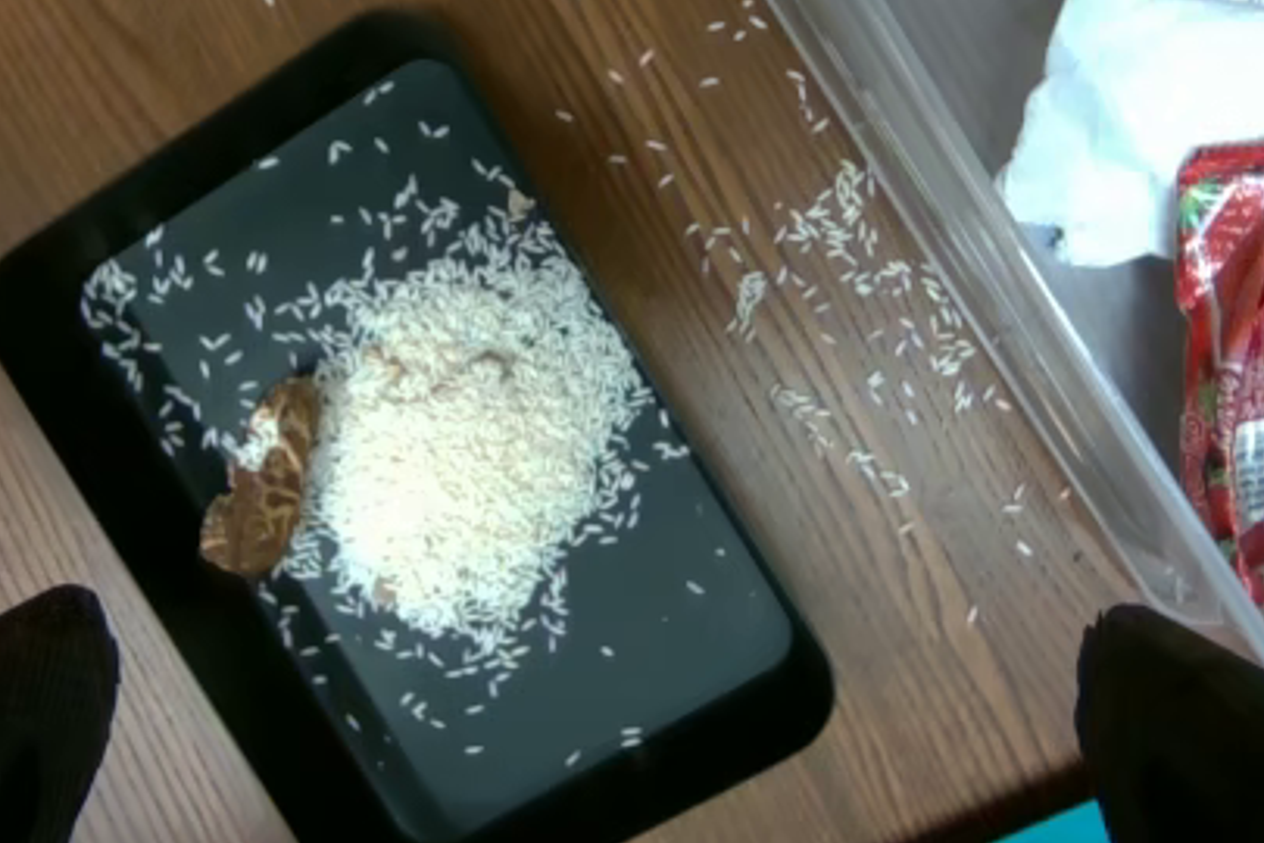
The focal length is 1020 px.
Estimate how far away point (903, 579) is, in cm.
35.2
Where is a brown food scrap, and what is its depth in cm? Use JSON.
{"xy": [257, 513], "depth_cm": 34.8}
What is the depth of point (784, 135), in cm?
34.4
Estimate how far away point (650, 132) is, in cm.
34.8
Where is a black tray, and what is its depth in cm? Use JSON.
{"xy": [706, 675], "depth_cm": 36.0}
